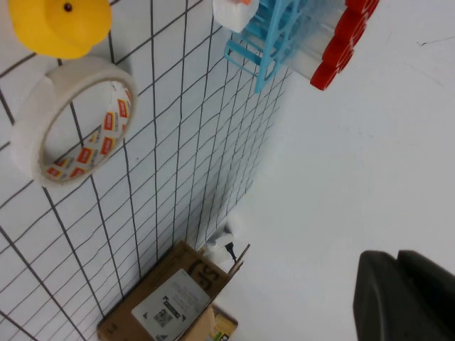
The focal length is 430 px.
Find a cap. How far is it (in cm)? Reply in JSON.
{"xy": [324, 74], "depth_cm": 43.6}
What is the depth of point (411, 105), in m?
0.666
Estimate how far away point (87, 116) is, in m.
0.309
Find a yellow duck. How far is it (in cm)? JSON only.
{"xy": [59, 28], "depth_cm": 20.5}
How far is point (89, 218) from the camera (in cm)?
41.7
